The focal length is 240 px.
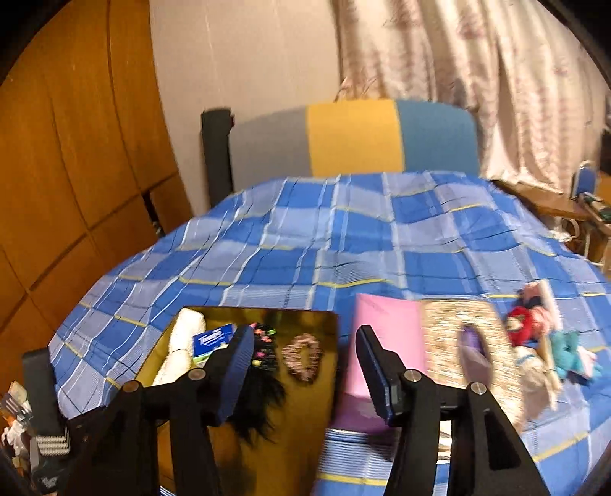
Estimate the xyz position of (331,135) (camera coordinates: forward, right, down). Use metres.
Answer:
(0.836, 0.111, -0.527)

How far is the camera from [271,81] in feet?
2.97

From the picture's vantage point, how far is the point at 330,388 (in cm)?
26.3

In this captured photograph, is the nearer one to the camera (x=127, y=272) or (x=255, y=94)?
(x=127, y=272)

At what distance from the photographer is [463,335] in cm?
18.2

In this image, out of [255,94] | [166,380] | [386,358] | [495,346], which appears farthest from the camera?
[255,94]

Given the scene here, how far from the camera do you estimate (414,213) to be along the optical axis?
0.63 metres

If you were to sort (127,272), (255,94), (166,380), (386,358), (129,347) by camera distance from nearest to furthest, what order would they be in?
(386,358) < (166,380) < (129,347) < (127,272) < (255,94)

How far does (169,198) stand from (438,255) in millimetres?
1368

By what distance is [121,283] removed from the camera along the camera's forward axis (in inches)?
22.79

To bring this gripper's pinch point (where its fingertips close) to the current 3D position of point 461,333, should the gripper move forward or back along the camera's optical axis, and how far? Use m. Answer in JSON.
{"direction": "forward", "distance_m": 0.054}

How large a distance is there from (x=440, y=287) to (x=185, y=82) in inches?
60.69

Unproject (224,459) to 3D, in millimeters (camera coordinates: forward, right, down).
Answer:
(196, -93, 229)

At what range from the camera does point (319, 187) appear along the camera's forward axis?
0.72m

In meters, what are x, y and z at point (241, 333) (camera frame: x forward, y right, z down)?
(0.109, -0.030, 0.033)

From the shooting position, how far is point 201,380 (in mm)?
71

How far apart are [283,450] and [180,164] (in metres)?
1.55

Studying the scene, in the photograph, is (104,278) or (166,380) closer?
(166,380)

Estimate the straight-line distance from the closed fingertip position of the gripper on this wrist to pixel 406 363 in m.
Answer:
0.09

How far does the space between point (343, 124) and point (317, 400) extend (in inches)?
36.67

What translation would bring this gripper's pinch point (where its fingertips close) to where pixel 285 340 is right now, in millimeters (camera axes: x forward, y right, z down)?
(206, -29, 74)

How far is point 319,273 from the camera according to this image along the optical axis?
45.4cm

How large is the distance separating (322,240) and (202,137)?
958 millimetres

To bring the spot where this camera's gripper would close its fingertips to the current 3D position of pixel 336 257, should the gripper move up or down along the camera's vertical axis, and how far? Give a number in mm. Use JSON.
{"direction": "up", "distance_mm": 54}

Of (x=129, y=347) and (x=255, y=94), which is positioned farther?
(x=255, y=94)

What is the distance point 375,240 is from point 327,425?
453 millimetres

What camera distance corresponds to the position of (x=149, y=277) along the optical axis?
0.57 metres
